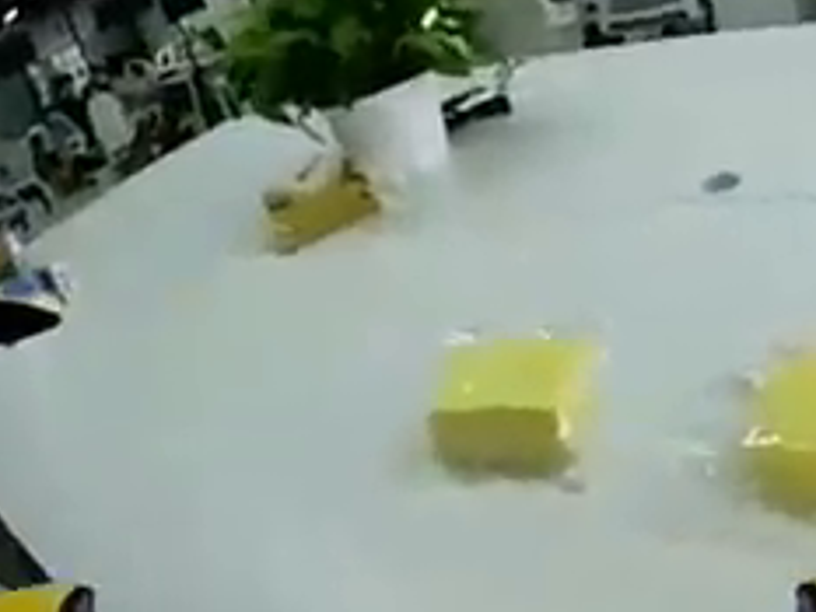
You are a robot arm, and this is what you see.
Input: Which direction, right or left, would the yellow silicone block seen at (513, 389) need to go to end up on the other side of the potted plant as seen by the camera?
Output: left
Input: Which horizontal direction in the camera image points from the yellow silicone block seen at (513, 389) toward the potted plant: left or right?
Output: left
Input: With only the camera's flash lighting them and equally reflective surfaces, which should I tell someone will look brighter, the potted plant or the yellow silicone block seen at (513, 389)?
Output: the yellow silicone block
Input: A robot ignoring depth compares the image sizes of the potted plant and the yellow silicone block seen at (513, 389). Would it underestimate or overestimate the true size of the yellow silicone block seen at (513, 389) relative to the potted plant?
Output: overestimate
